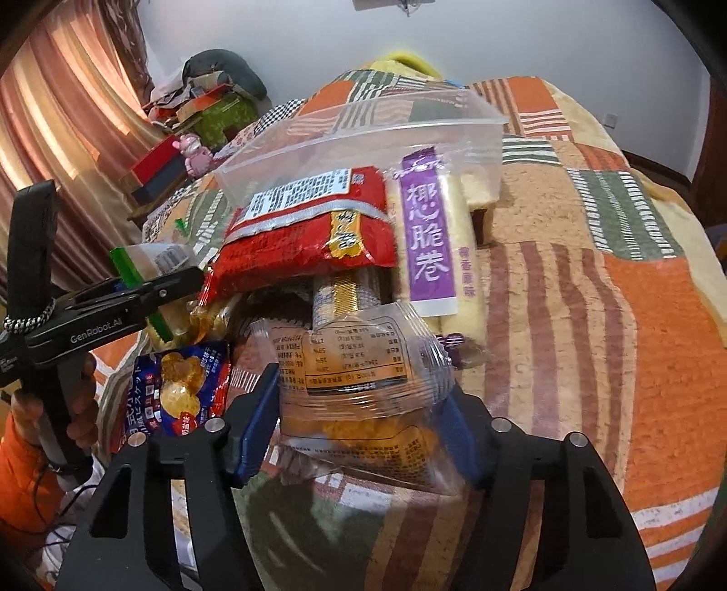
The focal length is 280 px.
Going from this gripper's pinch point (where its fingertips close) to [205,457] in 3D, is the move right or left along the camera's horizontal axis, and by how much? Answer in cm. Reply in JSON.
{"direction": "left", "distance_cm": 4.2}

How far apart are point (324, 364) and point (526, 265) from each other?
0.14 m

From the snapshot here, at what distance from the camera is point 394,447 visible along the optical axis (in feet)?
0.31

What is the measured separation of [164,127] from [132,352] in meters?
1.82

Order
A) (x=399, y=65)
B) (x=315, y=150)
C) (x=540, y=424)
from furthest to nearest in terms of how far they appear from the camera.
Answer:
(x=399, y=65)
(x=315, y=150)
(x=540, y=424)

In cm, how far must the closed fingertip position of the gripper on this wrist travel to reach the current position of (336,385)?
3.2

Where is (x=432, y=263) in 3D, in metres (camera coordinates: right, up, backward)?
(0.036, 0.018, -0.128)

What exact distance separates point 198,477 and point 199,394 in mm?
112

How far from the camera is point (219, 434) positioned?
0.07 metres

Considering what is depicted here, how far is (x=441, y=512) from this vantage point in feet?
0.28

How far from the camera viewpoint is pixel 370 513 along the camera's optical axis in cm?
9.2

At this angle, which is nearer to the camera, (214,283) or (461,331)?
(461,331)

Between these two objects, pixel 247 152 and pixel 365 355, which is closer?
pixel 365 355

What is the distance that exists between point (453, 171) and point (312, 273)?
0.10 m

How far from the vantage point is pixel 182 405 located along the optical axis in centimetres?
13.7

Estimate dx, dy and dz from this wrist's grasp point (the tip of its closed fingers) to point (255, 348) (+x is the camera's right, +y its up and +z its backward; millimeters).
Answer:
(-65, 7, -41)

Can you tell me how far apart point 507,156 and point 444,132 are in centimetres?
13.4

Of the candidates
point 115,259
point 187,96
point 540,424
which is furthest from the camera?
point 187,96

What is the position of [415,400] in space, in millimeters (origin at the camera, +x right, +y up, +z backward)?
(21, -35, -94)

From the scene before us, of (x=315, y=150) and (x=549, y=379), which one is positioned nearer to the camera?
(x=549, y=379)

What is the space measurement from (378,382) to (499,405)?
59mm

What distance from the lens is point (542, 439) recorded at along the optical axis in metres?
0.06

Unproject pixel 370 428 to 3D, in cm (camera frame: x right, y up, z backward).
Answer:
(0.6, -4.6, -9.6)

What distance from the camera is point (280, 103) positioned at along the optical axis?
146.1cm

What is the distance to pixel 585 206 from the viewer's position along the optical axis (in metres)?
0.17

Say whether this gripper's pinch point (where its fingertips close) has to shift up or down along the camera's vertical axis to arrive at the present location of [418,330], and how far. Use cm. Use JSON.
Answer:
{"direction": "up", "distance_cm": 2.6}

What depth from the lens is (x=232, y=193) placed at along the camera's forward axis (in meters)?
0.24
